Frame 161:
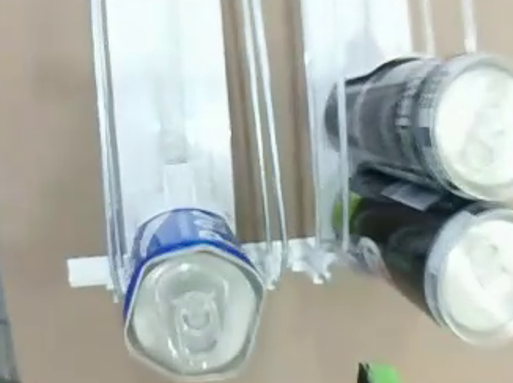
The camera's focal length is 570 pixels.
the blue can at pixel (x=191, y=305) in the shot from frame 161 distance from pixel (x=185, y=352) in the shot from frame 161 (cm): 2
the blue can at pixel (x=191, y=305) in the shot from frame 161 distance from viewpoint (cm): 19
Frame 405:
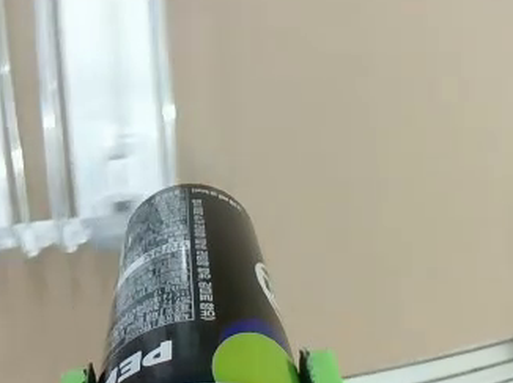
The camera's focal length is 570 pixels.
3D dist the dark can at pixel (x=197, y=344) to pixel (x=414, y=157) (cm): 38
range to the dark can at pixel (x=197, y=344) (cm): 12
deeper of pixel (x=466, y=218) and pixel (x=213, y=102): pixel (x=466, y=218)
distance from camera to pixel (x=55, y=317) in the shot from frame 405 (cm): 41
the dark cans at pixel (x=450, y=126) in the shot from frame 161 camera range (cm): 20
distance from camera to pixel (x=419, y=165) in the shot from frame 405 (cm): 47
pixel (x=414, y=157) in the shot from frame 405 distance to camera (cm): 47
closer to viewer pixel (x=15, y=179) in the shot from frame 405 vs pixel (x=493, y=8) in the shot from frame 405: pixel (x=15, y=179) in the shot from frame 405
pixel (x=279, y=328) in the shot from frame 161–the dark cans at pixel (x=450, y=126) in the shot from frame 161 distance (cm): 20
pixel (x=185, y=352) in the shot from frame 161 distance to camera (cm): 19
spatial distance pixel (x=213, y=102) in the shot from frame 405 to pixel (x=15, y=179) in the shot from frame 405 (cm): 16
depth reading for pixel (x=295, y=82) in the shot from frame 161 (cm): 33
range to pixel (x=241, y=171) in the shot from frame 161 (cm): 33
